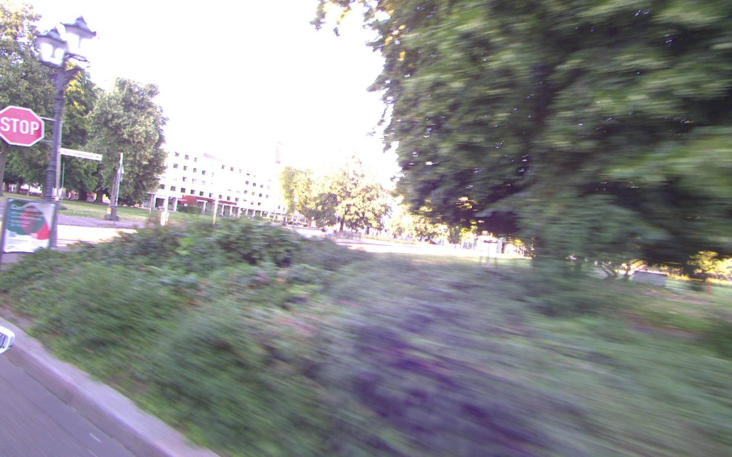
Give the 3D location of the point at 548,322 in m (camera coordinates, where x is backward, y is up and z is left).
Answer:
(-3.42, -0.74, -1.65)

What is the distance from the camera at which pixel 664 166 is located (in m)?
3.44

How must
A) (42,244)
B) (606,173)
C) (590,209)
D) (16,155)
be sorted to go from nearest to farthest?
(606,173)
(590,209)
(42,244)
(16,155)

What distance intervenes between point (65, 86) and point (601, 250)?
829 cm

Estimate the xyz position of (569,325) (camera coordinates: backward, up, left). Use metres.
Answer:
(-3.35, -0.75, -1.80)

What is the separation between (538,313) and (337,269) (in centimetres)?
323

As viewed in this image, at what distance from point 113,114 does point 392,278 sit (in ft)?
88.9

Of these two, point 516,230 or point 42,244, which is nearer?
point 42,244

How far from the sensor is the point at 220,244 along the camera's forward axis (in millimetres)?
5893

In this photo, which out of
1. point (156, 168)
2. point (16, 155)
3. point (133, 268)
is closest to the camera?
point (133, 268)

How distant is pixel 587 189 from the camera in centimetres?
459

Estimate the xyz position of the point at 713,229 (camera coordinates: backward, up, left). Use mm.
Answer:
(-3947, 90, -3633)

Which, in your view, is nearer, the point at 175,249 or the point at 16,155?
the point at 175,249

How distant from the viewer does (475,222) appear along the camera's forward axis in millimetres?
11580

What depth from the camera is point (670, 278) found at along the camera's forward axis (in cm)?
427

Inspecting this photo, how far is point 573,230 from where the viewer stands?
163 inches

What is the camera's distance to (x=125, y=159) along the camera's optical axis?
973 inches

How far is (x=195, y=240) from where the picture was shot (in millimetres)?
6610

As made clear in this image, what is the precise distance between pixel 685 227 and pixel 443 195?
4.15 meters

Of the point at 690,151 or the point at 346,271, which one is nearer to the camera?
the point at 690,151

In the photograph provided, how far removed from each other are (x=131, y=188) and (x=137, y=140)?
3551 millimetres

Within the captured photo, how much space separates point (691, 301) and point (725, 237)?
14.1 metres

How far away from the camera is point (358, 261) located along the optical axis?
19.7ft
